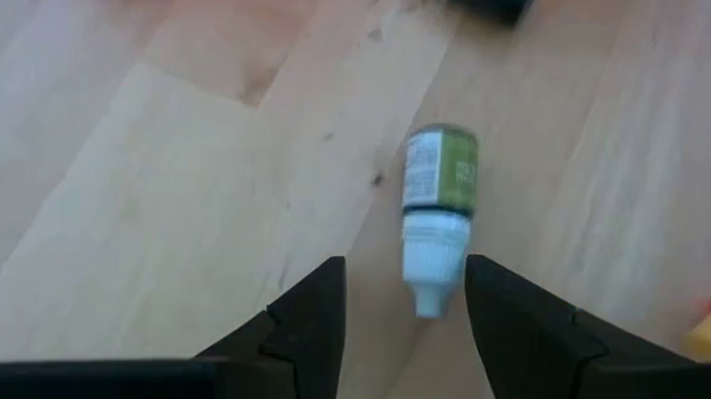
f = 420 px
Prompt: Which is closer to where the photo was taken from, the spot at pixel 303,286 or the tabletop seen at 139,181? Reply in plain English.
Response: The spot at pixel 303,286, by the look of it.

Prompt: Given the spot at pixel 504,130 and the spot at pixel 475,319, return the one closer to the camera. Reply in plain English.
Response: Pretty sure it's the spot at pixel 475,319.

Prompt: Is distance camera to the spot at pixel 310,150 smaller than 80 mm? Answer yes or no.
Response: no

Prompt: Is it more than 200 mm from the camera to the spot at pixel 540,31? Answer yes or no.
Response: no

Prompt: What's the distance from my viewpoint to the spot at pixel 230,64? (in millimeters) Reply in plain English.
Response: I'd estimate 140 mm.

